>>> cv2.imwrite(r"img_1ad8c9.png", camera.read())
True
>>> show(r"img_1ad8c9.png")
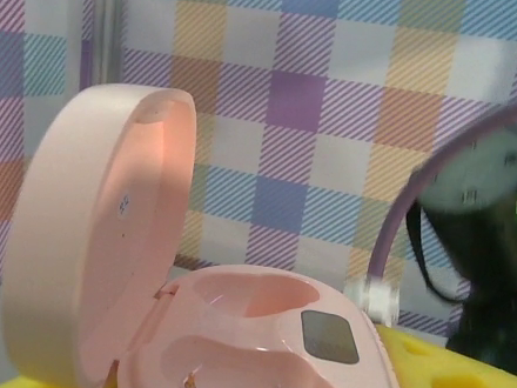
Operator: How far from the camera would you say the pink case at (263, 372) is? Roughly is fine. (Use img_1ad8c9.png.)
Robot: approximately 3 inches
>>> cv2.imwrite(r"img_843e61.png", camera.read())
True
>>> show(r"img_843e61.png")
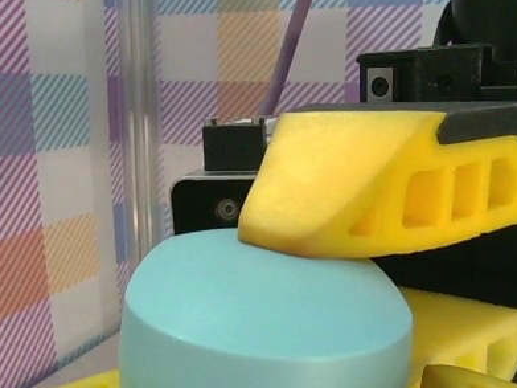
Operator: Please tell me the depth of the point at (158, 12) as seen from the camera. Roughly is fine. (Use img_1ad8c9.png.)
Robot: approximately 30 inches
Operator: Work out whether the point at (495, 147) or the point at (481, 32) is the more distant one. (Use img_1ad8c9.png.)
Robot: the point at (481, 32)
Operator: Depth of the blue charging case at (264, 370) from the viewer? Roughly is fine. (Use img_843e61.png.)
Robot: approximately 2 inches
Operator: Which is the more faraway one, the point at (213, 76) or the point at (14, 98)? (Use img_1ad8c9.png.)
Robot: the point at (213, 76)
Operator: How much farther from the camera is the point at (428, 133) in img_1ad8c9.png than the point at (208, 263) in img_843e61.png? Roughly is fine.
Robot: 24 inches
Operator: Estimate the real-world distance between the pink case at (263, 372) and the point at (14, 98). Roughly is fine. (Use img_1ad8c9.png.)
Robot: approximately 27 inches
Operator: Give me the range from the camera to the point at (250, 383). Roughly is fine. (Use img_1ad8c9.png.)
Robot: approximately 3 inches
